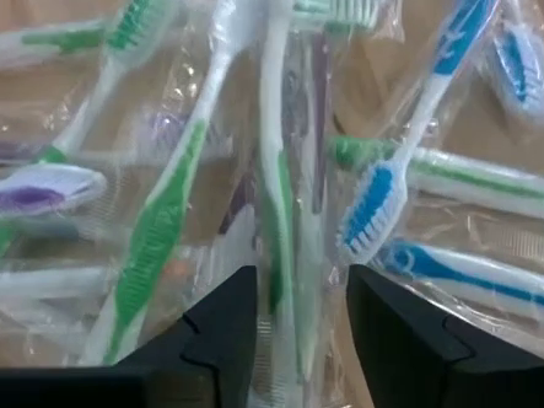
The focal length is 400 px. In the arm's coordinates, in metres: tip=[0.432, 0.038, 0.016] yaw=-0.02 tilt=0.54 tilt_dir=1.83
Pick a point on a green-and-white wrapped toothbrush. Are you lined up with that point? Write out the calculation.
Green-and-white wrapped toothbrush: pixel (283, 223)
Going straight down, the gripper lands at: (313, 285)
Error right in the picture ≈ -0.007 m
Error up in the picture ≈ 0.017 m
Picture right, in the arm's axes = (cos(yaw), sin(yaw)) = (cos(-0.02), sin(-0.02)) = (1.000, -0.020)
Picture up, in the arm's axes = (-sin(yaw), cos(yaw)) = (0.020, 1.000)
Move = error right × picture right + error up × picture up = -0.007 × (1.000, -0.020) + 0.017 × (0.020, 1.000) = (-0.007, 0.017) m
Goal = tip + move = (0.432, 0.038) + (-0.007, 0.017) = (0.425, 0.055) m
Length of the move = √((-0.007)² + 0.017²) = 0.018 m
Lined up (within 0.02 m)? 0.018 < 0.02, so yes
